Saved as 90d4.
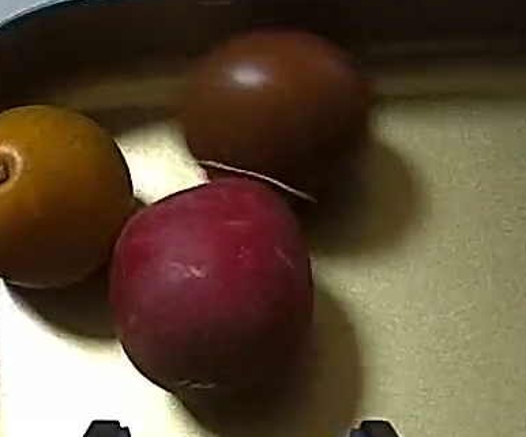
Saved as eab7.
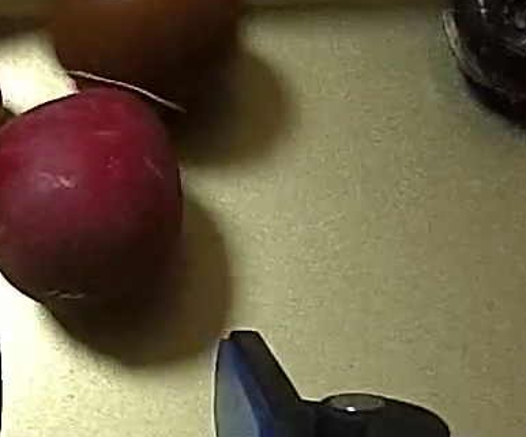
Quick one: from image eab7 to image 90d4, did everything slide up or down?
down
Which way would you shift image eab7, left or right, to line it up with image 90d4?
right
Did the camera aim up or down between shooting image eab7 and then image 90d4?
up
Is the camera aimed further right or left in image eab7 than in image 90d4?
right
